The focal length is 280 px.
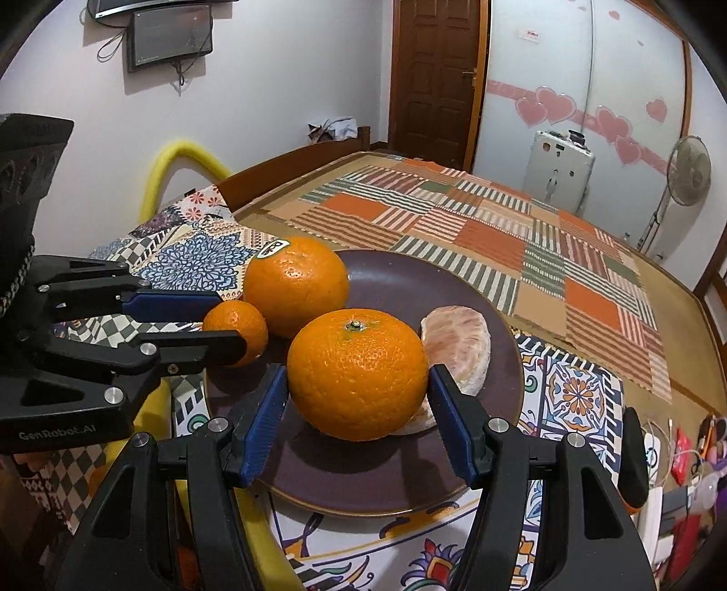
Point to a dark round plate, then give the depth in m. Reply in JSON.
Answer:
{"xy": [390, 473], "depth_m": 0.116}

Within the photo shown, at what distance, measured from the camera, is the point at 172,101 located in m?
0.80

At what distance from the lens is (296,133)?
1576 millimetres

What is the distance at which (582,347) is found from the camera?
410 mm

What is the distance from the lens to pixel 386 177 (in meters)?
0.95

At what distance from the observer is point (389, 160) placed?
1111mm

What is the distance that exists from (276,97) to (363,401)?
1773 millimetres

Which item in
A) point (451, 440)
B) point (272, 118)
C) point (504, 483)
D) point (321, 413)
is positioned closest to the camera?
point (504, 483)

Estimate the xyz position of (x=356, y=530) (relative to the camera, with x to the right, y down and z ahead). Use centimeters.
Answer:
(0.0, 11.3, 10.6)

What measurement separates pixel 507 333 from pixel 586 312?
0.52 m

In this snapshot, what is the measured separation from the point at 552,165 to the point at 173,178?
191.4cm

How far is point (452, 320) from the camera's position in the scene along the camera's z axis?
0.17 metres

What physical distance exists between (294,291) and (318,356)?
2.10 inches

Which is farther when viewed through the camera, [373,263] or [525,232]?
[525,232]

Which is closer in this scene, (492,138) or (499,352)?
(499,352)

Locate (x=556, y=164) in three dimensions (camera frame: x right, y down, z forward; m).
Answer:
(1.080, -0.741, 1.088)

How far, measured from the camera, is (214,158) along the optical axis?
1132mm

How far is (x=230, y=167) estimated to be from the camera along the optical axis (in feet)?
4.17
